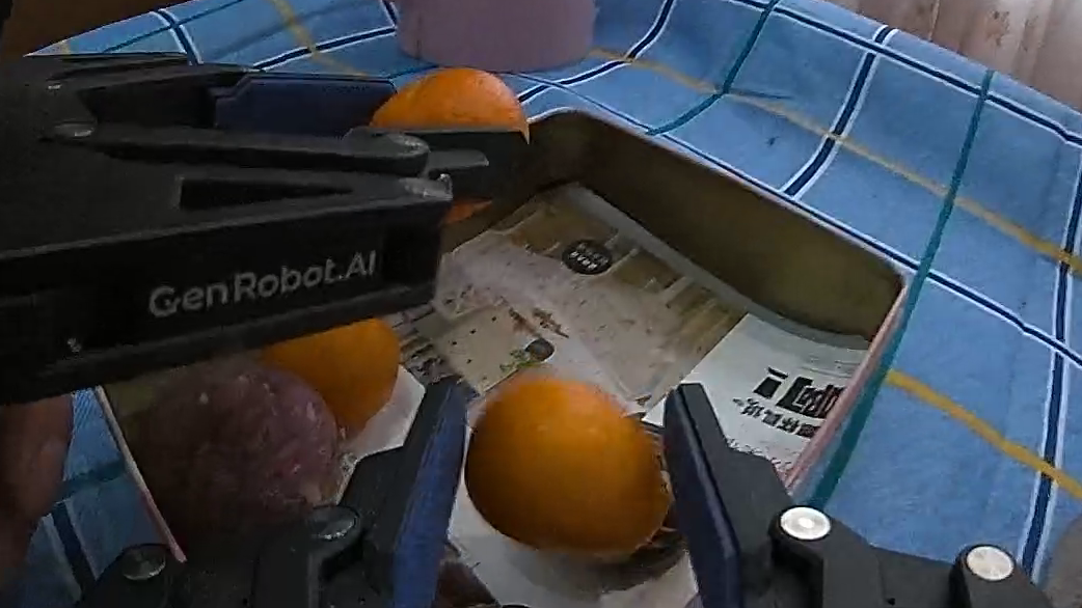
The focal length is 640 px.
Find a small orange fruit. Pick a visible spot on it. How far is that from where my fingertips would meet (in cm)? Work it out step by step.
Where the fingertips would meet: pixel (564, 411), depth ≈ 12.9 cm
Small orange fruit: pixel (445, 94), depth ≈ 16.2 cm
Ahead = object depth - fingertip depth = 16.2 - 12.9 = 3.3 cm
Right of the fingertips ≈ -3.1 cm
Down from the fingertips ≈ -7.3 cm
Distance = √(ahead² + right² + down²) = √(3.3² + (-3.1)² + (-7.3)²) = 8.6 cm
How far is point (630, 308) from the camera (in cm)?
22.4
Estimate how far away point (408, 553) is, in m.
0.072
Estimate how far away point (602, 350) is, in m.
0.208
